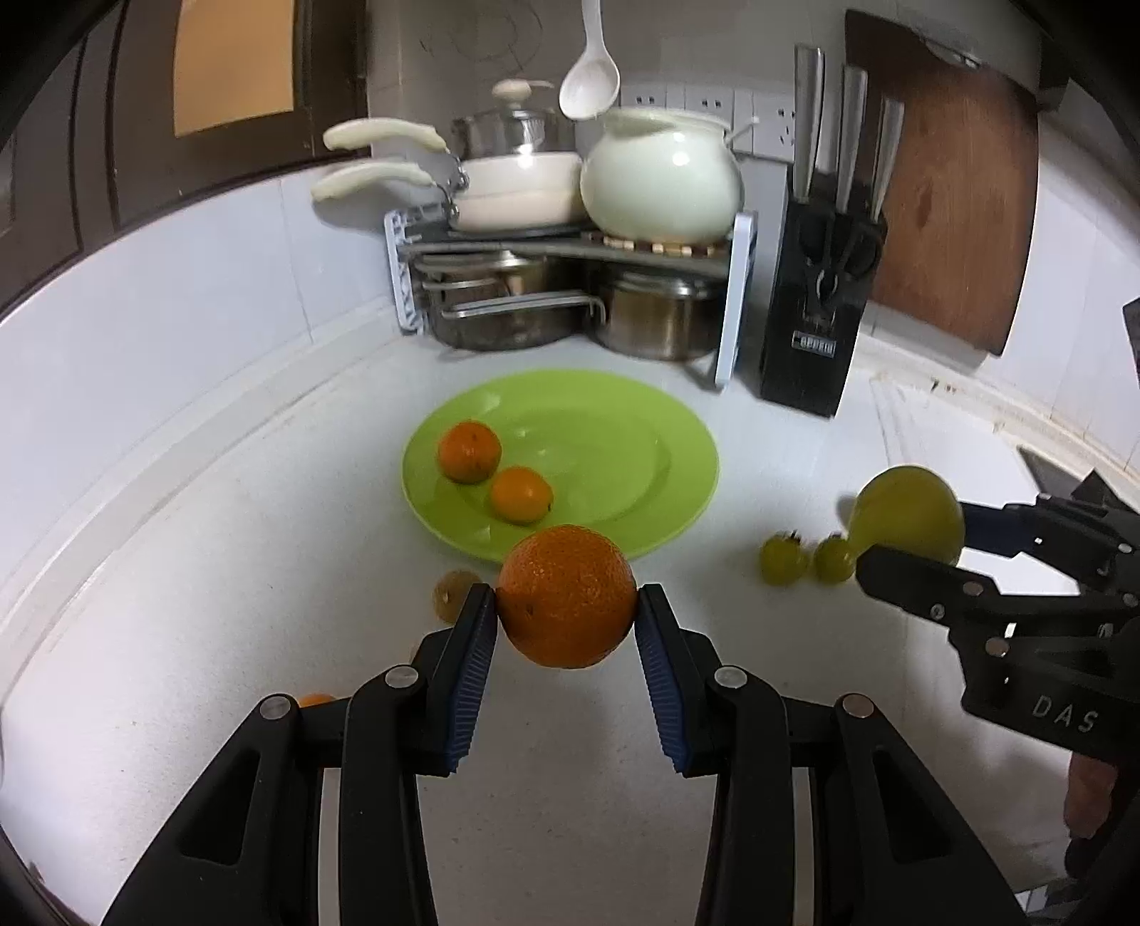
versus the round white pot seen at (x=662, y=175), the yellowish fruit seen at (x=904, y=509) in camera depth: closer
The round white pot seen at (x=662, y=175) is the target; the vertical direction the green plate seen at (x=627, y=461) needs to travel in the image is up.
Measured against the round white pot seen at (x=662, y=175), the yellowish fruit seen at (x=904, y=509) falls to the right in the image.
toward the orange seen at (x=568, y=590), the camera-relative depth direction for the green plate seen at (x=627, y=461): closer
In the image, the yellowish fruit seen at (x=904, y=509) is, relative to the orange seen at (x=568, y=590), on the right.
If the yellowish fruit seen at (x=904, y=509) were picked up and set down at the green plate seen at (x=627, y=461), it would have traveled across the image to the left.
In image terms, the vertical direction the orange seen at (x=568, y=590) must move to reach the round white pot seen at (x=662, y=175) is up.
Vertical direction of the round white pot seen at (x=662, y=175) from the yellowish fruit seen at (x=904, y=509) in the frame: up
